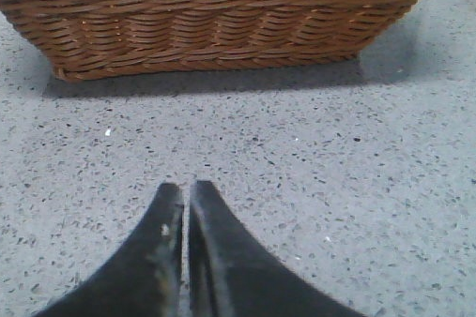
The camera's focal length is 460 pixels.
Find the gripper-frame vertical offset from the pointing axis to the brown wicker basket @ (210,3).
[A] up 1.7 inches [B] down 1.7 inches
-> [A]
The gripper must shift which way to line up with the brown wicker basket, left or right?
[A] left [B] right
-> [B]
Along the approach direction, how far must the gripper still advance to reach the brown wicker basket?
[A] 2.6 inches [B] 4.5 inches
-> [B]
